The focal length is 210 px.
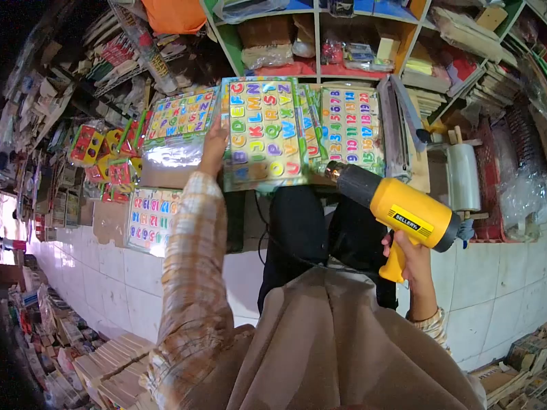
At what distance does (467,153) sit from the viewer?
0.56 metres

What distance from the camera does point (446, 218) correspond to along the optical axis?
22.4 centimetres

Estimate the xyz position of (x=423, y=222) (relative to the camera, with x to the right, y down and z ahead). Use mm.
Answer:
(210, 25, 243)

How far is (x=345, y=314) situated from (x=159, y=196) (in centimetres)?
63.0

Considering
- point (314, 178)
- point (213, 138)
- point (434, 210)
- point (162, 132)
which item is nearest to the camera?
point (434, 210)

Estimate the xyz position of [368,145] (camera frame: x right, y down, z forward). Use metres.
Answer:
(0.295, -0.190, 0.594)

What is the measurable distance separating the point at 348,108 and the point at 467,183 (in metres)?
0.57

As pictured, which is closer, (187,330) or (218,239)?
(187,330)

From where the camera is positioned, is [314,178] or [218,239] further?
[314,178]

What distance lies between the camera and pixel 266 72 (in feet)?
2.29

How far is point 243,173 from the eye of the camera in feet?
1.59

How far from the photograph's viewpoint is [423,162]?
565mm

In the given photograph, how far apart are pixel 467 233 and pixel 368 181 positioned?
68.5cm

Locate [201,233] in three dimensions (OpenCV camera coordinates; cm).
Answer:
(-13.7, 5.3, 37.7)

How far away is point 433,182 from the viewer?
4.740 feet

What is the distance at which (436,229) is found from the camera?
0.23 m

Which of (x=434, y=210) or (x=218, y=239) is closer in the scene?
(x=434, y=210)

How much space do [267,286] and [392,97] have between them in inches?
27.45

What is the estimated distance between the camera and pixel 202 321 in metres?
0.23

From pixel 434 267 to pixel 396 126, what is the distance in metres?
0.77

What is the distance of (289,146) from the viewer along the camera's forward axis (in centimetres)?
50.3

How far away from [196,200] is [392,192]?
0.34 metres

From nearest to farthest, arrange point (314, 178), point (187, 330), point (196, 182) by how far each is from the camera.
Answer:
point (187, 330), point (196, 182), point (314, 178)
